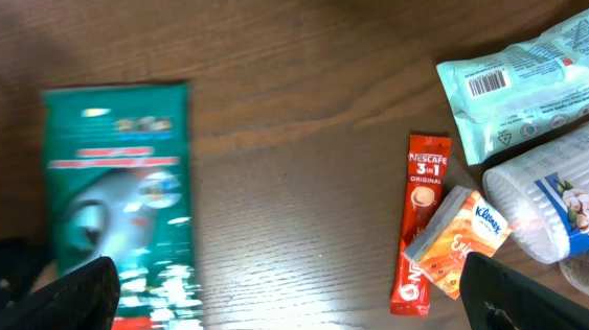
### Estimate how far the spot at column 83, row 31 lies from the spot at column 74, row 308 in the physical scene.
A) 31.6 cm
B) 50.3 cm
A

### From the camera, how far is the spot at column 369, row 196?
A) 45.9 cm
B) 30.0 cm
B

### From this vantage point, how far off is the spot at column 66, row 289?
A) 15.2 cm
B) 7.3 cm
B

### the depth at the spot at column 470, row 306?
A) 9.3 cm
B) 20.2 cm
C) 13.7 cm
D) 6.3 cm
A

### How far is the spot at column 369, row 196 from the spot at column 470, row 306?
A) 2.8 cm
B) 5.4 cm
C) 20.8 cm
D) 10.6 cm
C

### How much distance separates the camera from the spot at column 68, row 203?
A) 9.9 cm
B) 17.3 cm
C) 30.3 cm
C

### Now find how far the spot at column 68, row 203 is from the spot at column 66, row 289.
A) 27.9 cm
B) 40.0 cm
A

